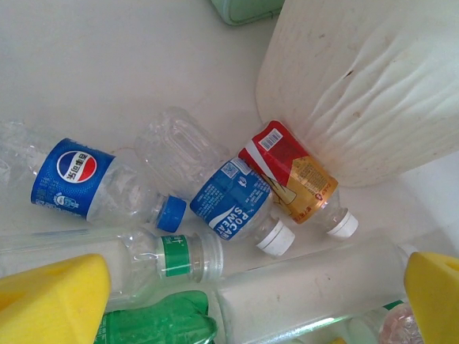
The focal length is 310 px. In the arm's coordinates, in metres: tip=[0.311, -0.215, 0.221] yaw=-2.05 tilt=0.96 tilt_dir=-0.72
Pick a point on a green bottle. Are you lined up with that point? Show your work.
Green bottle: pixel (156, 325)
Going straight down, the gripper lands at: (189, 296)
Gap right in the picture ≈ -0.022 m
Gap up in the picture ≈ -0.018 m
Picture right, in the arm's axes = (cos(yaw), sin(yaw)) = (cos(-2.05), sin(-2.05)) = (-0.461, -0.887)
Picture up, in the arm's axes = (-sin(yaw), cos(yaw)) = (0.887, -0.461)
Move = gap right * picture right + gap up * picture up = -0.022 * (-0.461, -0.887) + (-0.018) * (0.887, -0.461) = (-0.006, 0.028) m
New position = tip + move = (0.311, -0.215) + (-0.006, 0.028) = (0.305, -0.187) m
Length of the move = sqrt((-0.006)^2 + 0.028^2) = 0.029 m
Lined up (within 0.02 m)? 0.029 >= 0.02, so no
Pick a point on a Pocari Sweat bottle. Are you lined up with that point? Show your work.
Pocari Sweat bottle: pixel (231, 201)
Going straight down, the gripper lands at: (189, 296)
Gap right in the picture ≈ 0.027 m
Gap up in the picture ≈ 0.070 m
Picture right, in the arm's axes = (cos(yaw), sin(yaw)) = (cos(-2.05), sin(-2.05)) = (-0.461, -0.887)
Picture up, in the arm's axes = (-sin(yaw), cos(yaw)) = (0.887, -0.461)
Move = gap right * picture right + gap up * picture up = 0.027 * (-0.461, -0.887) + 0.070 * (0.887, -0.461) = (0.050, -0.056) m
New position = tip + move = (0.311, -0.215) + (0.050, -0.056) = (0.361, -0.271) m
Length of the move = sqrt(0.050^2 + (-0.056)^2) = 0.075 m
Lined up (within 0.02 m)? 0.075 >= 0.02, so no
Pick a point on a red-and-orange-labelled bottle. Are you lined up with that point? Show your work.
Red-and-orange-labelled bottle: pixel (291, 175)
Going straight down, the gripper lands at: (189, 296)
Gap right in the picture ≈ 0.083 m
Gap up in the picture ≈ 0.101 m
Picture right, in the arm's axes = (cos(yaw), sin(yaw)) = (cos(-2.05), sin(-2.05)) = (-0.461, -0.887)
Picture up, in the arm's axes = (-sin(yaw), cos(yaw)) = (0.887, -0.461)
Move = gap right * picture right + gap up * picture up = 0.083 * (-0.461, -0.887) + 0.101 * (0.887, -0.461) = (0.051, -0.120) m
New position = tip + move = (0.311, -0.215) + (0.051, -0.120) = (0.362, -0.335) m
Length of the move = sqrt(0.051^2 + (-0.120)^2) = 0.130 m
Lined up (within 0.02 m)? 0.130 >= 0.02, so no
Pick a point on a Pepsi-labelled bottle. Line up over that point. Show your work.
Pepsi-labelled bottle: pixel (72, 177)
Going straight down, the gripper lands at: (189, 296)
Gap right in the picture ≈ -0.094 m
Gap up in the picture ≈ 0.079 m
Picture right, in the arm's axes = (cos(yaw), sin(yaw)) = (cos(-2.05), sin(-2.05)) = (-0.461, -0.887)
Picture up, in the arm's axes = (-sin(yaw), cos(yaw)) = (0.887, -0.461)
Move = gap right * picture right + gap up * picture up = -0.094 * (-0.461, -0.887) + 0.079 * (0.887, -0.461) = (0.113, 0.047) m
New position = tip + move = (0.311, -0.215) + (0.113, 0.047) = (0.424, -0.168) m
Length of the move = sqrt(0.113^2 + 0.047^2) = 0.122 m
Already lined up (within 0.02 m)? 0.122 >= 0.02, so no
